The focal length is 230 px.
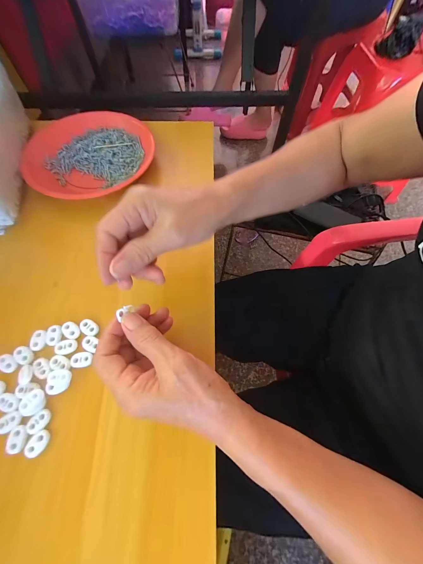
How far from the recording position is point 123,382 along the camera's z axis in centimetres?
17.9

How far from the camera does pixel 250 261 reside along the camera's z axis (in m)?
0.916

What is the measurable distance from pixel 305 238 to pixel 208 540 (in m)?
0.544

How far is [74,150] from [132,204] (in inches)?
10.95

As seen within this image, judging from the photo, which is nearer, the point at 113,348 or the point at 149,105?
the point at 113,348

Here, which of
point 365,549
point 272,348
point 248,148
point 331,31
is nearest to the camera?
point 365,549

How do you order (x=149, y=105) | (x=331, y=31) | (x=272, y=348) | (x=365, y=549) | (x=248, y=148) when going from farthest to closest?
(x=248, y=148) → (x=331, y=31) → (x=149, y=105) → (x=272, y=348) → (x=365, y=549)

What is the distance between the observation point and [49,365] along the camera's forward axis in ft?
0.796

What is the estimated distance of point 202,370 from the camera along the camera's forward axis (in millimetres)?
188

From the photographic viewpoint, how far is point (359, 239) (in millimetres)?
377

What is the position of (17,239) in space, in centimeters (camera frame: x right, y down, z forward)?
(-27.7, -6.1, 33.0)

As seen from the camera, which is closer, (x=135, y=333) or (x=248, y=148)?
(x=135, y=333)

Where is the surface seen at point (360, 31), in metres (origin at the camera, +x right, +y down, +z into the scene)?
(0.598, -1.004, 0.927)

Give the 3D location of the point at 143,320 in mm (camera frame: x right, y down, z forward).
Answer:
(-61, 34, 207)

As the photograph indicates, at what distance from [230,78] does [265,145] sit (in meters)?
0.360

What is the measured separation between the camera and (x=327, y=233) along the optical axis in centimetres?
39.2

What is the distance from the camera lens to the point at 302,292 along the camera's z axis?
1.309ft

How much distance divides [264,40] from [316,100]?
683 mm

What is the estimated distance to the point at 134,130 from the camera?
1.291ft

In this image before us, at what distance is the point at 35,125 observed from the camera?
1.349 feet

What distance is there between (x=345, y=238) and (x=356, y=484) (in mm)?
322

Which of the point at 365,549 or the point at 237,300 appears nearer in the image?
the point at 365,549

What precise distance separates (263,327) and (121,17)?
1393mm
